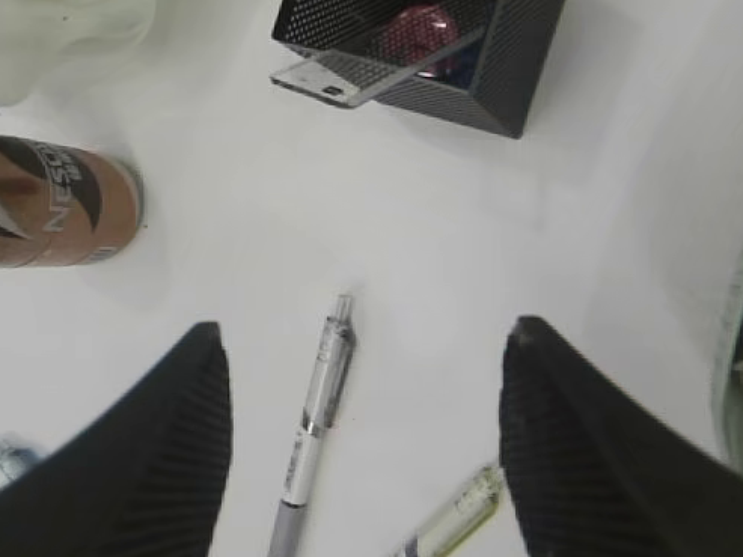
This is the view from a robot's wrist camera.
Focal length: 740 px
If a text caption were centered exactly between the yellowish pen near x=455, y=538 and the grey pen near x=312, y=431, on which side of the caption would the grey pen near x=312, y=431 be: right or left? left
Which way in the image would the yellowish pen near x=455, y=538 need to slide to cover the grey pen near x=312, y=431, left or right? left
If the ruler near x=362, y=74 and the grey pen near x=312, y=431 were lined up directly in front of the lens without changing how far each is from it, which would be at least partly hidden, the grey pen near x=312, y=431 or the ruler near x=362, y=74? the grey pen
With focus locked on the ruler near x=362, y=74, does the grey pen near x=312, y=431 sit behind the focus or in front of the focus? behind the focus
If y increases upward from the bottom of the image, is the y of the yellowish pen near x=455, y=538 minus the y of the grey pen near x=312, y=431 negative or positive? negative
